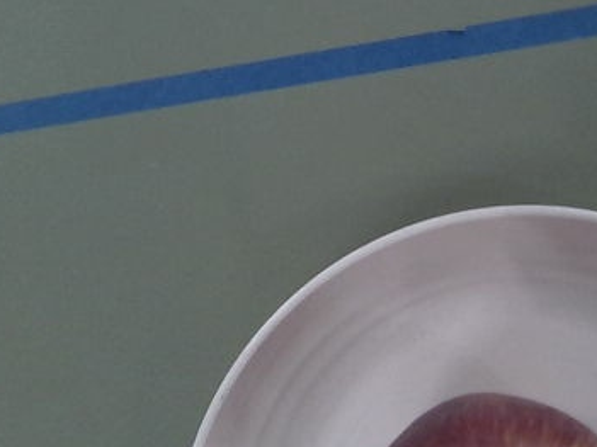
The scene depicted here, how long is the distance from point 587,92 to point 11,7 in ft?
0.627

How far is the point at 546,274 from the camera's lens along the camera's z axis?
222 mm

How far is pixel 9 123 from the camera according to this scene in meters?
0.274

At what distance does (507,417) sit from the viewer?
0.609 ft

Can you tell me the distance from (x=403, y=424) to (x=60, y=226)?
128 mm

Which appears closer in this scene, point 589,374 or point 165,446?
point 589,374

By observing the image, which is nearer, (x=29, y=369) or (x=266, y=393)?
(x=266, y=393)

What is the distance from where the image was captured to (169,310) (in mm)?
258

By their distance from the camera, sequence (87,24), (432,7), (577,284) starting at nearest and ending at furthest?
1. (577,284)
2. (432,7)
3. (87,24)

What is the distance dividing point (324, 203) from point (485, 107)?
5.9cm

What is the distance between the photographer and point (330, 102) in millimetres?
254

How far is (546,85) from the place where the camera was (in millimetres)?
241

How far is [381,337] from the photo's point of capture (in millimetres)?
236

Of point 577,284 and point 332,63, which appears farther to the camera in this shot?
point 332,63

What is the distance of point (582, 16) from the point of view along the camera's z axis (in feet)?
0.790

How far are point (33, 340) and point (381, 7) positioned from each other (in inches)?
6.13

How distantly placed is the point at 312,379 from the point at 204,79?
103 mm

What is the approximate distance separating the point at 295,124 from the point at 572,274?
0.323 feet

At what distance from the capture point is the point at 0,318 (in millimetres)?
269

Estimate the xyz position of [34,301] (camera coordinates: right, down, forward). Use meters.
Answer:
(-0.085, 0.026, 0.267)

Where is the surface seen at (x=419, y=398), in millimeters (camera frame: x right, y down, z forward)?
(36, 53, 234)

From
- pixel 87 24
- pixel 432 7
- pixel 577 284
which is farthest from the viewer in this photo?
pixel 87 24

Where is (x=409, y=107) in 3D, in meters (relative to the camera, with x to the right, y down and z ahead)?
(0.035, -0.037, 0.249)
